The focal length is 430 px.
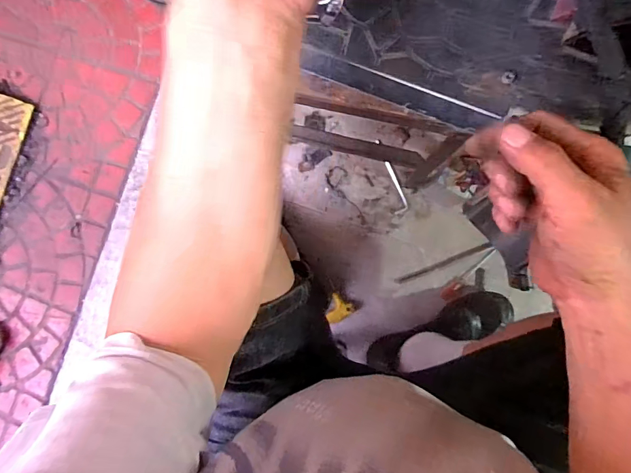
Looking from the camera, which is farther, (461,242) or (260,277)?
(461,242)

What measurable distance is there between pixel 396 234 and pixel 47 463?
0.726 meters

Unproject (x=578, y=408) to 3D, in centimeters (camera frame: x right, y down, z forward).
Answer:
(19.0, 12.5, 31.7)

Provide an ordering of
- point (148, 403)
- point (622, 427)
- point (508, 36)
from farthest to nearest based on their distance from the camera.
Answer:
1. point (508, 36)
2. point (622, 427)
3. point (148, 403)

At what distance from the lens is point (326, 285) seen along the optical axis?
32.86 inches

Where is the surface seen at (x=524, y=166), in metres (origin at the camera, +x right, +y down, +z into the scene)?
(0.128, -0.043, 0.269)

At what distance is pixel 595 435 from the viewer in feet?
0.998

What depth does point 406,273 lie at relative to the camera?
86.6cm

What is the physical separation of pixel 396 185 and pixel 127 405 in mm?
704

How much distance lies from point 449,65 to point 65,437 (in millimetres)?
410

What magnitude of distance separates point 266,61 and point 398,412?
341 millimetres

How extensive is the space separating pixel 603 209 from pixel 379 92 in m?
0.237

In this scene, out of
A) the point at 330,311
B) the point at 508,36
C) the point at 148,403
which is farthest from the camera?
the point at 330,311

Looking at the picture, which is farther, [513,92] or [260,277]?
[513,92]

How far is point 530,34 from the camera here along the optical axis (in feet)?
1.277

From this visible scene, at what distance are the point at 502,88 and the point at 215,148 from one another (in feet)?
0.968

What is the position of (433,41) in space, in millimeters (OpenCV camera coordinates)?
(108, -180, 400)

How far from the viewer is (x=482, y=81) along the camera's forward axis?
40.1 centimetres

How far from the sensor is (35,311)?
872 millimetres

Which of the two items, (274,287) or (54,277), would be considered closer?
(274,287)

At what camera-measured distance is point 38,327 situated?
0.859 m

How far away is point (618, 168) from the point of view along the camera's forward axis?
0.268m

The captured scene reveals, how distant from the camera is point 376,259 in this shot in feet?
2.824
